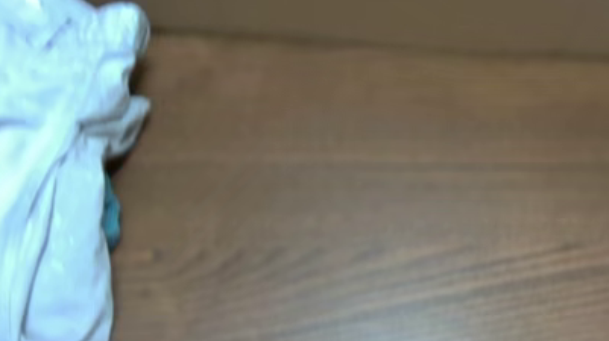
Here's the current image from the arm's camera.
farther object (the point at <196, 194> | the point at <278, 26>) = the point at <278, 26>
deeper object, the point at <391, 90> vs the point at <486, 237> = the point at <391, 90>
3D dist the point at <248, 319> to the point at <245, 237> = 0.071m
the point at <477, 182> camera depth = 0.462m
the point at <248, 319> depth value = 0.376m
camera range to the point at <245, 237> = 0.417m
